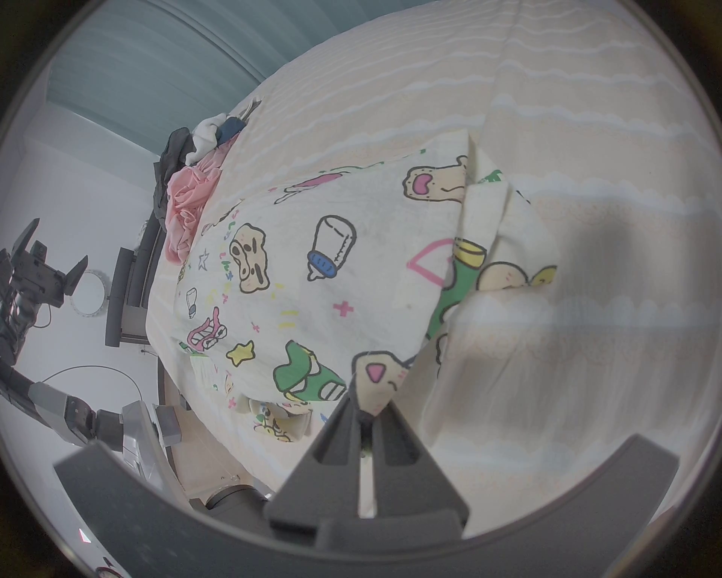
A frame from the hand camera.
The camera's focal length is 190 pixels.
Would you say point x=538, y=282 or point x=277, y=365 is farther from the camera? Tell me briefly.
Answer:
When point x=538, y=282 and point x=277, y=365 are compared by camera distance, the farther is point x=277, y=365.
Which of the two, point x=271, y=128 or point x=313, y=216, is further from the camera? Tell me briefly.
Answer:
Between point x=271, y=128 and point x=313, y=216, the object deeper in the scene is point x=271, y=128.
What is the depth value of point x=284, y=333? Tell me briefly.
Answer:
Measured from the camera, point x=284, y=333 is 0.099 metres away.
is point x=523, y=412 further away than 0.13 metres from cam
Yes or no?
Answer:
no
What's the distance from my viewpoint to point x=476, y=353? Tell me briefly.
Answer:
The camera is separated from point x=476, y=353 by 0.086 metres.
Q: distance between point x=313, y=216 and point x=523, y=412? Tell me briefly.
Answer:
Measured in 3D, the distance from point x=313, y=216 to point x=523, y=412 is 0.144 metres.
